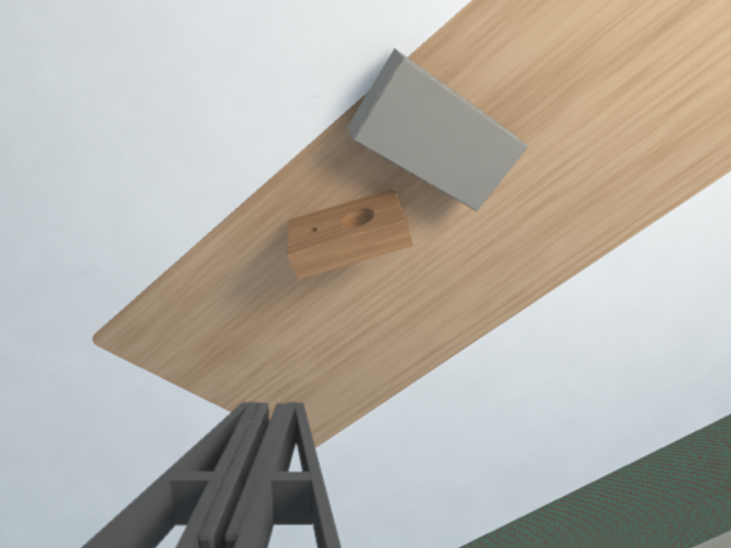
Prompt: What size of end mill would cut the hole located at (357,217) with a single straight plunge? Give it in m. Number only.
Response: 0.023

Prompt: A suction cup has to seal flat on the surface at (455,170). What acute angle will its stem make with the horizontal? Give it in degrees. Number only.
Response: 90

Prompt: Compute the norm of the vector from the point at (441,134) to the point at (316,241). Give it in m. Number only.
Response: 0.102

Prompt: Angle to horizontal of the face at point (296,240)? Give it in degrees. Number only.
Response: 90

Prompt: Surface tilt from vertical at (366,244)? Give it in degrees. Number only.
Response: 90

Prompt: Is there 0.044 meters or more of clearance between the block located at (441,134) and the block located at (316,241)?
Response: No.

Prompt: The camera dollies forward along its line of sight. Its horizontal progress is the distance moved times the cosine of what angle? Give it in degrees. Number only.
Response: 53

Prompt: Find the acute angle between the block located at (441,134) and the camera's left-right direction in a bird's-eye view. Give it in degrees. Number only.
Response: 32

